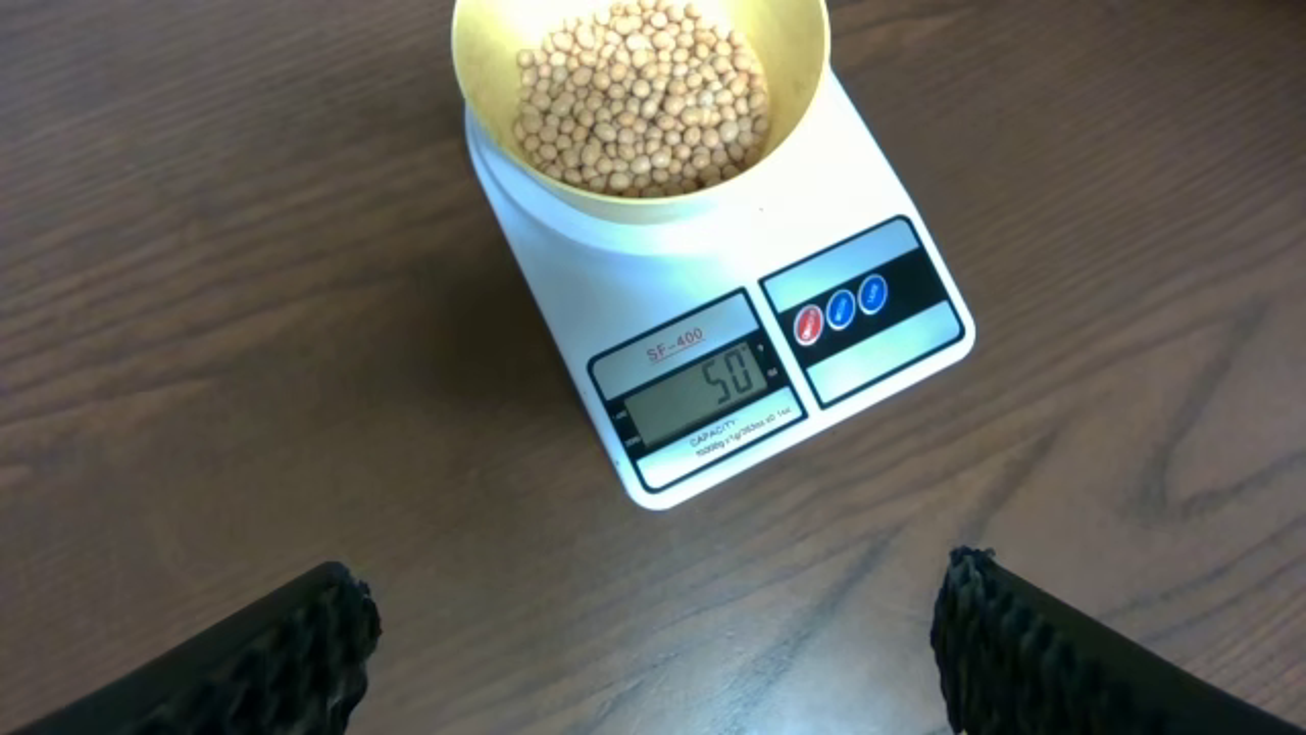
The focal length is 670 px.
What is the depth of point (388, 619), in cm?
24.3
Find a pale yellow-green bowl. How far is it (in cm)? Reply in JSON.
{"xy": [786, 47], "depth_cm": 22.9}
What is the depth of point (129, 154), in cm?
28.2
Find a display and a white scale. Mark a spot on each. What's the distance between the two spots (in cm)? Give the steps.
Display: pixel (719, 380), depth ≈ 24.9 cm
White scale: pixel (741, 335), depth ≈ 25.2 cm
Gap across the image ≈ 1.9 cm
Depth gap = 25.2 - 24.9 = 0.3 cm
Total distance = sqrt(gap across the image^2 + depth gap^2) = sqrt(1.9^2 + 0.3^2) = 1.9 cm
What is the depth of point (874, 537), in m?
0.26
